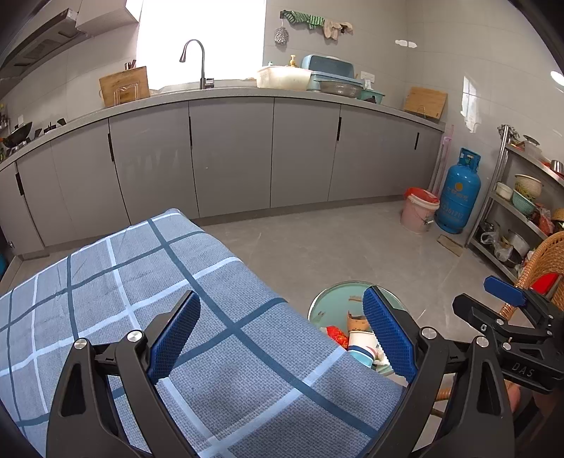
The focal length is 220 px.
how far apart the spot at pixel 395,384 and the checked cloth near 212,352
about 21.9 centimetres
How far away from the viewer does the checked cloth near 212,352 sit?
about 20.7 centimetres
Determine the distance from the spot at pixel 312,129 to the spot at pixel 200,162.
about 62.9 centimetres
Compute the depth of the spot at pixel 147,310 in camera coordinates.
about 24.0 centimetres
For this image, is the camera closer to the spot at pixel 281,294 or not, when compared with the spot at pixel 395,384?
no
